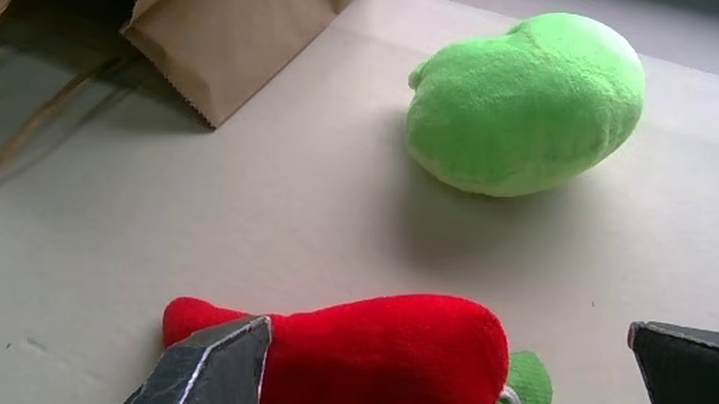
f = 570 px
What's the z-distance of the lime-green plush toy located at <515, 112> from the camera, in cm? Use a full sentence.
Seen from the camera, the lime-green plush toy located at <515, 112> lies at a depth of 18.7cm.
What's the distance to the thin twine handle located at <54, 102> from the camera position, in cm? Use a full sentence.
The distance between the lens and the thin twine handle located at <54, 102> is 23.7cm.
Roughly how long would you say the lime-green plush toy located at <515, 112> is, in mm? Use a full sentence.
End to end, the lime-green plush toy located at <515, 112> spans about 89mm.
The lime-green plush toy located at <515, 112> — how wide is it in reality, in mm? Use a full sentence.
The width of the lime-green plush toy located at <515, 112> is 55mm.
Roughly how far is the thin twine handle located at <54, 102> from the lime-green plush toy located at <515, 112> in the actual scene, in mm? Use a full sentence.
Taking depth into account, the thin twine handle located at <54, 102> and the lime-green plush toy located at <515, 112> are 193mm apart.
